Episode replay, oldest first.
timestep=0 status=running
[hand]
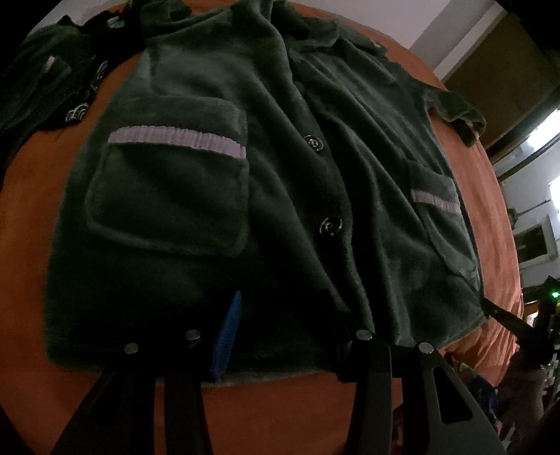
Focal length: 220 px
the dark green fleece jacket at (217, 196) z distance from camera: 0.134 m.
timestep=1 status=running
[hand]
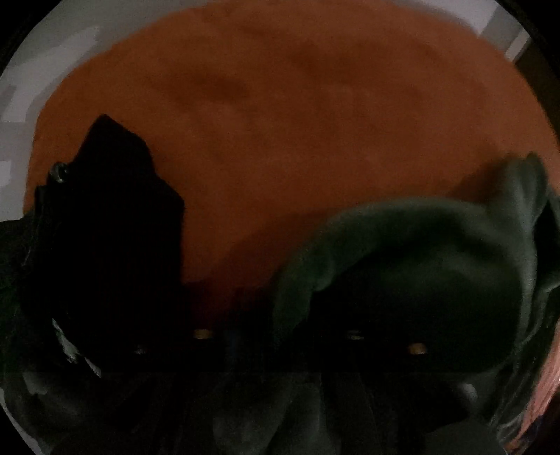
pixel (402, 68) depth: 0.129 m.
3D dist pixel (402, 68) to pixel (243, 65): 0.143 m.
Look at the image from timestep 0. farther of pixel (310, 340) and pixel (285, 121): Pixel (285, 121).
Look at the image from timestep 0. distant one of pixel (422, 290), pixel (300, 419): Pixel (422, 290).
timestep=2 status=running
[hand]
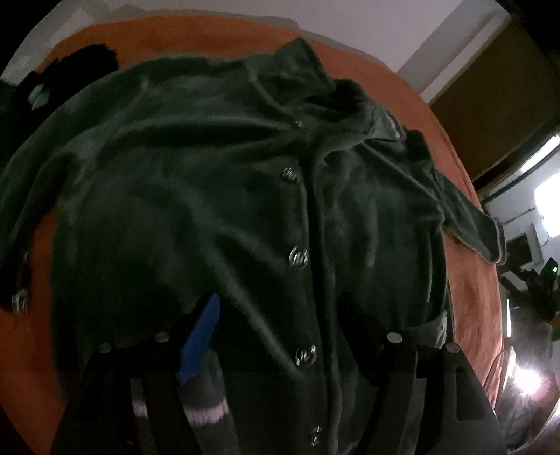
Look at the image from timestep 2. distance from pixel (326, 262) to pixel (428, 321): 0.176 m.
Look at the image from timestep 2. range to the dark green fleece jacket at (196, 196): 0.187 m.
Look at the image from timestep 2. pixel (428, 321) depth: 0.218 m.
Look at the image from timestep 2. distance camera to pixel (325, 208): 0.224 m.
